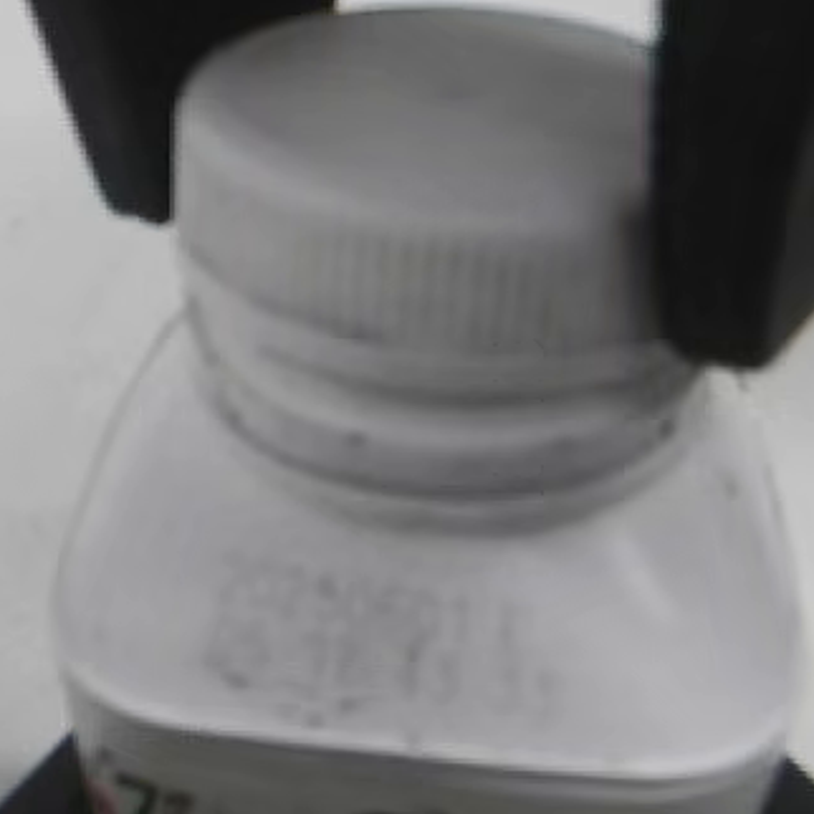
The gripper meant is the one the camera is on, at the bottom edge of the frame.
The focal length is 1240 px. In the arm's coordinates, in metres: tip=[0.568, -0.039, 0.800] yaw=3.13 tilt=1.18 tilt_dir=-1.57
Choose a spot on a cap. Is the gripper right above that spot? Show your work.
Cap: at (423, 183)
Going straight down, the gripper lands at: (410, 785)
Gap right in the picture ≈ 0.003 m
Gap up in the picture ≈ 0.000 m
Picture right, in the arm's axes = (cos(yaw), sin(yaw)) = (cos(3.13), sin(3.13)) = (-1.000, 0.012)
Picture up, in the arm's axes = (-sin(yaw), cos(yaw)) = (-0.012, -1.000)
Move = gap right * picture right + gap up * picture up = 0.003 * (-1.000, 0.012) + 0.000 * (-0.012, -1.000) = (-0.003, 0.000) m
Target = tip + move = (0.568, -0.039) + (-0.003, 0.000) = (0.565, -0.039) m
Distance to move = sqrt((-0.003)^2 + 0.000^2) = 0.003 m
Lined up (within 0.02 m)? 0.003 < 0.02, so yes
